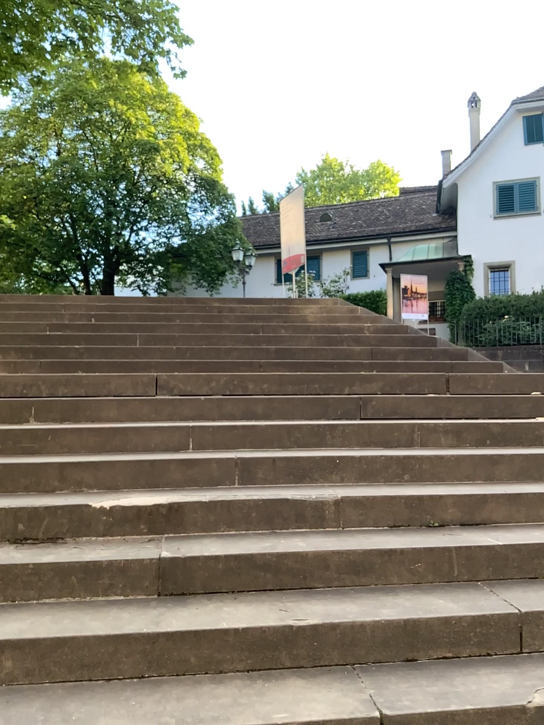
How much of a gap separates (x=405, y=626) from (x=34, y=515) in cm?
160

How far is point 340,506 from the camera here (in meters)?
2.78

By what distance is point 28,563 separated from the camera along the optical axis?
7.58 feet

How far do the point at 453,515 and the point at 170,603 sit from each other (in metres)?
1.32

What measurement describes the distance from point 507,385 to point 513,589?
1976 millimetres

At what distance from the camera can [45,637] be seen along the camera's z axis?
1910 mm

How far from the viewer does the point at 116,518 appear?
104 inches

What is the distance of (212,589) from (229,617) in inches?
10.8

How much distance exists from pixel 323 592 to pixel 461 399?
6.33 feet

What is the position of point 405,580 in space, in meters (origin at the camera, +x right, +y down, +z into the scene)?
(0.52, 0.87, 2.35)

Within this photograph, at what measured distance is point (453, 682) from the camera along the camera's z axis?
1889 mm

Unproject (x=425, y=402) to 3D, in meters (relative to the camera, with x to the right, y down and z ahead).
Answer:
(0.95, 0.29, 3.75)

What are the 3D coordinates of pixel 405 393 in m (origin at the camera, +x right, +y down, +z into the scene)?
(0.85, 0.25, 3.85)

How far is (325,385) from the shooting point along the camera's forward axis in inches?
155

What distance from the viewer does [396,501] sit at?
2.83 meters

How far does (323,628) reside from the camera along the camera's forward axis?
78.7 inches

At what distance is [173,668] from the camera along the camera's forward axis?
1.95m
